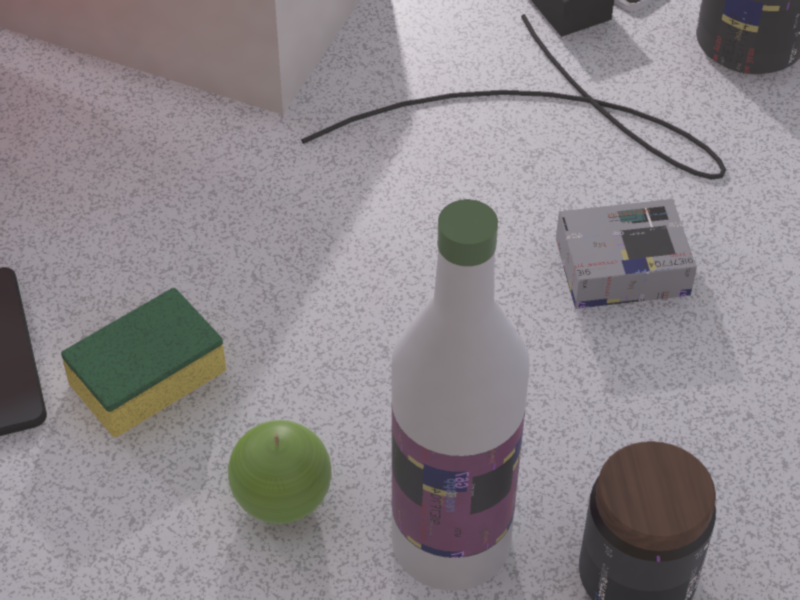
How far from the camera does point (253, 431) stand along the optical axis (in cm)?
103.7

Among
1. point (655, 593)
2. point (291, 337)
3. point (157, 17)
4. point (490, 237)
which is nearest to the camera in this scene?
point (490, 237)

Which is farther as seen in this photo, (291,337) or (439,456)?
(291,337)

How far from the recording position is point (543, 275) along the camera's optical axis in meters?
1.190

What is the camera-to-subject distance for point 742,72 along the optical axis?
1.317 meters

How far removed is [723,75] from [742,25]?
53 millimetres

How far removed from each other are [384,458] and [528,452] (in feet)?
0.313

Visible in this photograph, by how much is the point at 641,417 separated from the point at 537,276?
0.139 meters

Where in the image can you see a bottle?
(457, 414)

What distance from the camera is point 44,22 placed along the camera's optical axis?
133.0 cm

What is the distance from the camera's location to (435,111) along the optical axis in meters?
1.297

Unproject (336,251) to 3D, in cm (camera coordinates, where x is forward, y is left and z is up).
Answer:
(120.4, 4.6, 3.5)

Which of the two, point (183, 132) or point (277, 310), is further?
point (183, 132)

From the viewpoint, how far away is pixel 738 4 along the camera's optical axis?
4.168 ft

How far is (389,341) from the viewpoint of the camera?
3.779ft

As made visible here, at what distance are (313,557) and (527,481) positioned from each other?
14.9 cm

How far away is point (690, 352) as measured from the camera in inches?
45.14

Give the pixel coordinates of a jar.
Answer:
(647, 525)

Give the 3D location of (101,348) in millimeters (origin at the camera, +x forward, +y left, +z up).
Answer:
(1101, 199, -32)
